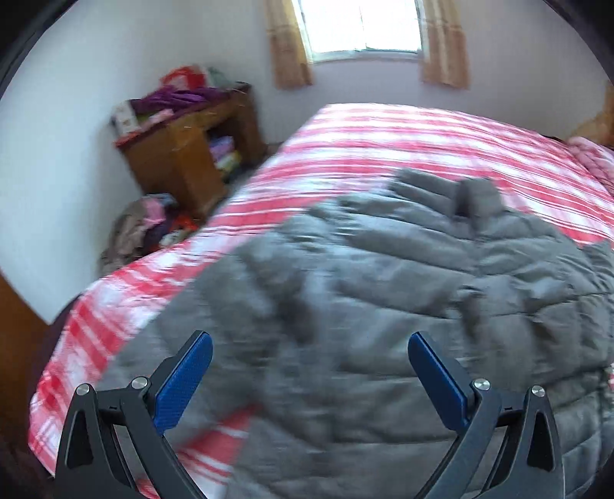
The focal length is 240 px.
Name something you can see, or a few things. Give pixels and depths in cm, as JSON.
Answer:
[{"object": "grey padded jacket", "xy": [384, 307], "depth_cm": 20.3}, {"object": "bed", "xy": [422, 146], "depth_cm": 51.9}]

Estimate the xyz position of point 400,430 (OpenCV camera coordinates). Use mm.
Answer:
(69, 124, 136)

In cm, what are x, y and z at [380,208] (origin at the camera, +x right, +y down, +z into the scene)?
(9.6, -7.5, 29.8)

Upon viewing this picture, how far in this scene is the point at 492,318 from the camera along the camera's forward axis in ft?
0.580

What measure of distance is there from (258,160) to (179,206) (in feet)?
3.019

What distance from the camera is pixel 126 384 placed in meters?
0.175

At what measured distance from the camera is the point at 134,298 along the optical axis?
0.968ft

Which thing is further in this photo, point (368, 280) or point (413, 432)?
point (368, 280)

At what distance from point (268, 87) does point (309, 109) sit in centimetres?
42.4

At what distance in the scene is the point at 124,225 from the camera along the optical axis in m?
1.121

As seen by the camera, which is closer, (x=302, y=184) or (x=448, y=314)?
(x=448, y=314)

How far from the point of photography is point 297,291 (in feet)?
0.713

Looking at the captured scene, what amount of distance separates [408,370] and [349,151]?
1.698ft

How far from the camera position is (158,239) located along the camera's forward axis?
49.95 inches

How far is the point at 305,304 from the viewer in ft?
0.672

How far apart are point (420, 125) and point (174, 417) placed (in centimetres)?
92.3

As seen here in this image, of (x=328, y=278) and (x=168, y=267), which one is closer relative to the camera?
(x=328, y=278)

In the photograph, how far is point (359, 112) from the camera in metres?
0.850
